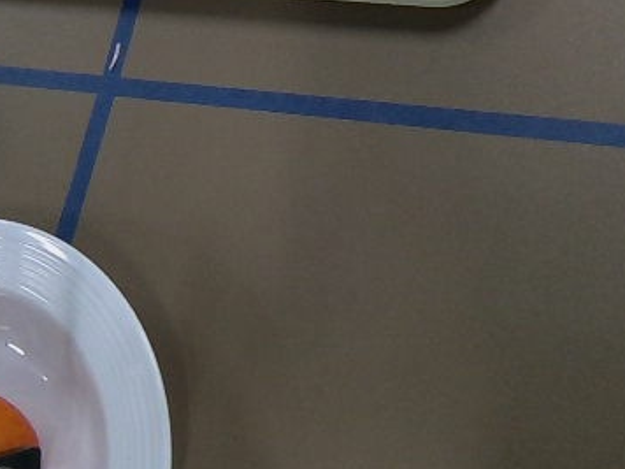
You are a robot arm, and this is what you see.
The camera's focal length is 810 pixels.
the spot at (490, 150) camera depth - 0.35 m
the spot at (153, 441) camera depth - 0.32 m
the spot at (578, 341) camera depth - 0.32 m
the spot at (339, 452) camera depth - 0.33 m
